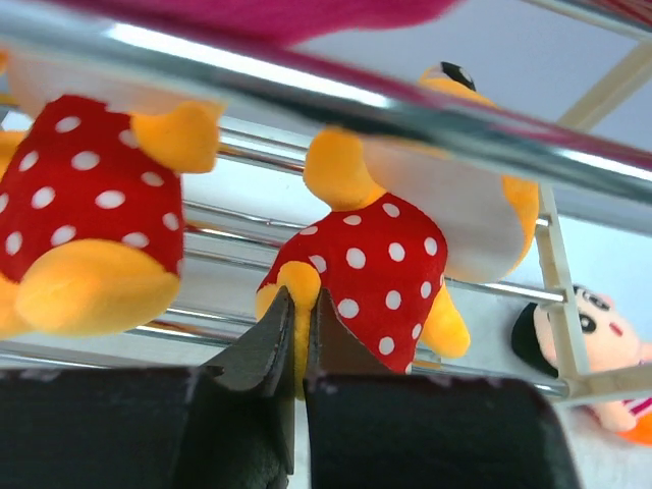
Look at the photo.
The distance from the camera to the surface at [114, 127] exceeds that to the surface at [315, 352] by 0.072 m.
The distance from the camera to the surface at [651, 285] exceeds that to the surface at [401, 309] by 0.393 m.
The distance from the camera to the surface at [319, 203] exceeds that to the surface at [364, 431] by 0.445 m.
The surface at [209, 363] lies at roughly 0.079 m from the camera.
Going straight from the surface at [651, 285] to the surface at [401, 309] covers 0.582 m.
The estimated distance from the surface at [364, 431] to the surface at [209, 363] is 0.056 m.
